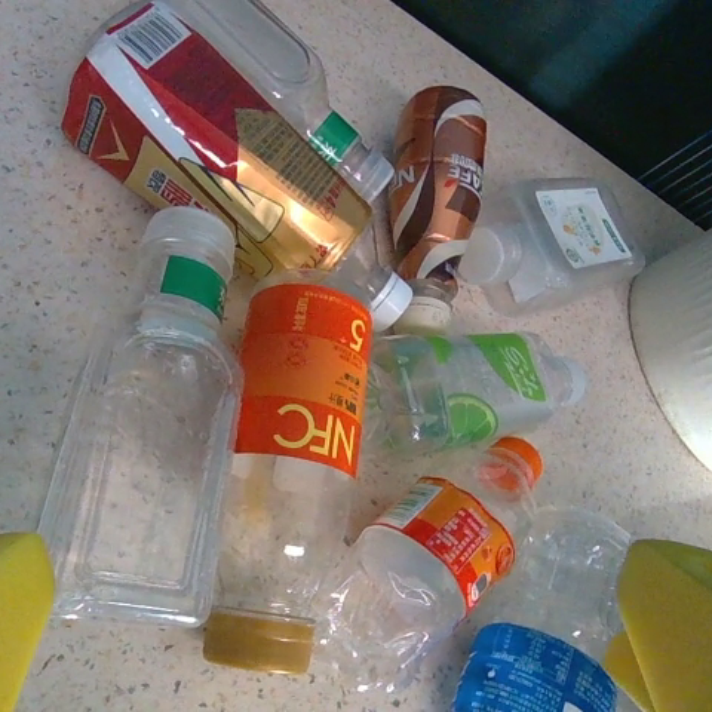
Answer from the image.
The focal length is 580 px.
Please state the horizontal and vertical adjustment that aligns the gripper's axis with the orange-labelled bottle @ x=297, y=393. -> left: 0.6 inches and down: 1.7 inches
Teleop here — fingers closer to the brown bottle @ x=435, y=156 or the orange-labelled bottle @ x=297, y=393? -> the orange-labelled bottle
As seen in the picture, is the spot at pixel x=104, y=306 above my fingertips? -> yes
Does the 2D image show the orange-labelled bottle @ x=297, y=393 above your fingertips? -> yes
